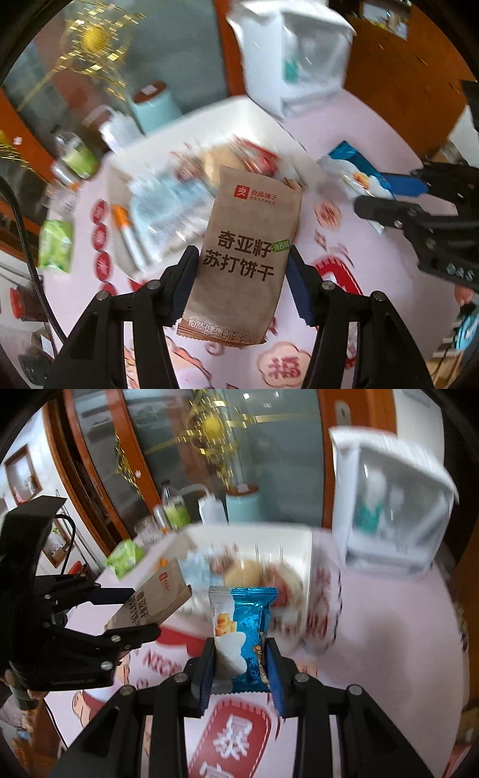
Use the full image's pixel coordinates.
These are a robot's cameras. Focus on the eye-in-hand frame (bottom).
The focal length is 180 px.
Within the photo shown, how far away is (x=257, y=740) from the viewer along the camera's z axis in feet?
0.649

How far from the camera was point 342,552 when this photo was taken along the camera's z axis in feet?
1.070

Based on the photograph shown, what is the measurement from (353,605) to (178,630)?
34.2 cm

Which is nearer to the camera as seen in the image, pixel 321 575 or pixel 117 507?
pixel 321 575

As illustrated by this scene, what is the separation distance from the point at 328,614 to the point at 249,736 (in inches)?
9.57

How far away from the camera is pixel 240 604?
11.9 cm

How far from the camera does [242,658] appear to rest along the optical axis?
10.4 cm

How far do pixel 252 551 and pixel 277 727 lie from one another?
0.364 meters

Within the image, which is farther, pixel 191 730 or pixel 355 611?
pixel 355 611

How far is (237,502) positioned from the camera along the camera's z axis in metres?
0.411

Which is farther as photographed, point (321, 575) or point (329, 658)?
point (321, 575)

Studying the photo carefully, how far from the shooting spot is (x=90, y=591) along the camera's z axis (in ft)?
0.462

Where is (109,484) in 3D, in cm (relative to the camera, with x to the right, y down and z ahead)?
(-68.5, -57.7, 64.0)

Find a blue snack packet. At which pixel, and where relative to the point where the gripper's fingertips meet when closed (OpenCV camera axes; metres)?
[242, 628], offset (0.000, -0.016, -0.018)

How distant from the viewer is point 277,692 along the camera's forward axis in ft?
0.255

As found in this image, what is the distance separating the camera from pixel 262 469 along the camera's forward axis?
1.403ft

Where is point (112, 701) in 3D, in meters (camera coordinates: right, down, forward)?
(-0.054, 0.045, 0.053)

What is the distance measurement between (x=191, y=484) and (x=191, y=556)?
12.90 inches
